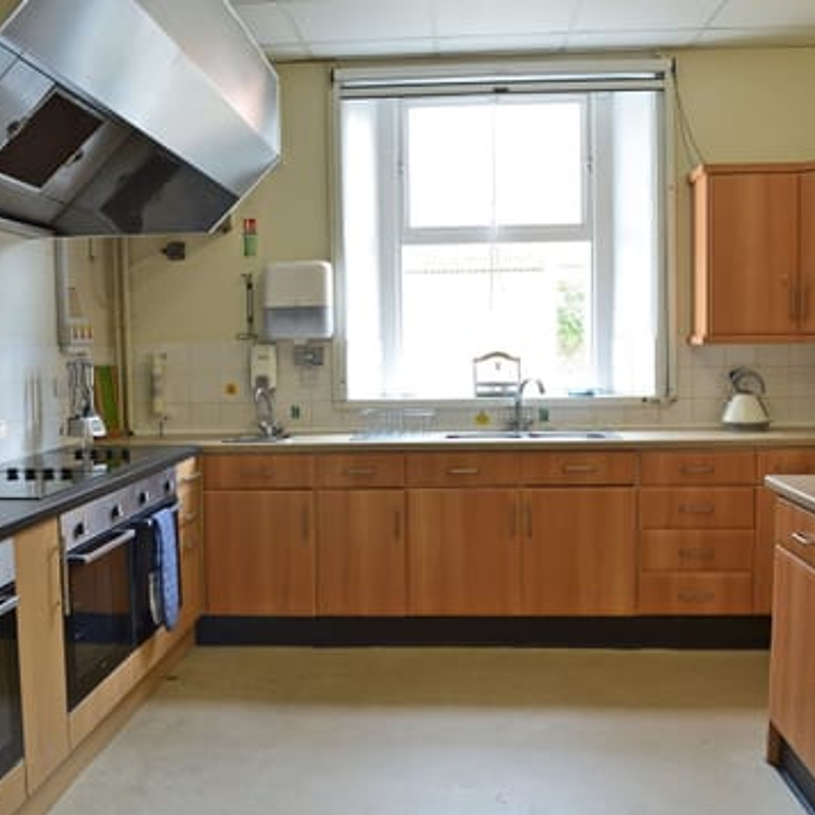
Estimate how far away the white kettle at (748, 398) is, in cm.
396.2
